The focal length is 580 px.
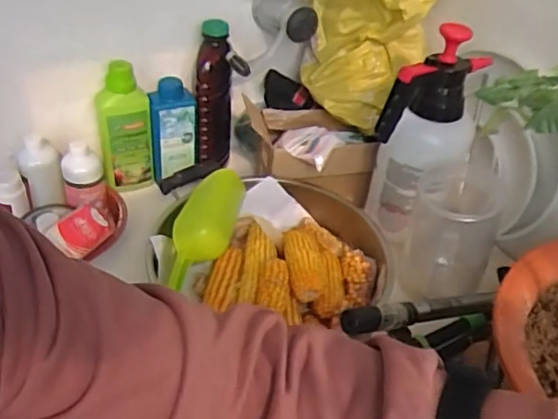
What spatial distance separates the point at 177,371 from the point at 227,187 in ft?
1.833

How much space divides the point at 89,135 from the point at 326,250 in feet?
1.347

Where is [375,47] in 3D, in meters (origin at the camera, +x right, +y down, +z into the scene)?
(0.148, -0.249, 0.896)

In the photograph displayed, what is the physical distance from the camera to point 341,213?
890 mm

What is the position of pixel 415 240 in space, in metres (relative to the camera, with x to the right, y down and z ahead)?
(0.203, 0.046, 0.865)

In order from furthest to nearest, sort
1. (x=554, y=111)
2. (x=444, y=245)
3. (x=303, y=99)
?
(x=303, y=99) → (x=444, y=245) → (x=554, y=111)

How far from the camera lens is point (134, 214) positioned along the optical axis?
0.962 metres

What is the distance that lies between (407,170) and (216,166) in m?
0.278

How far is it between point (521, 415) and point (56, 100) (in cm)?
78.6

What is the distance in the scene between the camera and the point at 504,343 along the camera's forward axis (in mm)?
499

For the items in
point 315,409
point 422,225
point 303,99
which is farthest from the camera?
point 303,99

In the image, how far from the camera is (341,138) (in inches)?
35.10

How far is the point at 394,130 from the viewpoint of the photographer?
30.81 inches

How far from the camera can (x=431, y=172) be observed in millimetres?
777

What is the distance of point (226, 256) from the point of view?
31.89 inches

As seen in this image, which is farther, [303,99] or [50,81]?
[303,99]

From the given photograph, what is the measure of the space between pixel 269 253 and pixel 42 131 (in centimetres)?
39.3

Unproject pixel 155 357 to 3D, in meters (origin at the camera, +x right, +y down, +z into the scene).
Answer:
(-0.061, 0.074, 0.290)

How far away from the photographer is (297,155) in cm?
85.3

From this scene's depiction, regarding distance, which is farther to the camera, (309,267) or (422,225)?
(422,225)

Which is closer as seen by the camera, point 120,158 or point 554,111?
point 554,111

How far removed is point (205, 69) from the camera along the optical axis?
0.911 metres

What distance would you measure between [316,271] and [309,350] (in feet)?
1.371
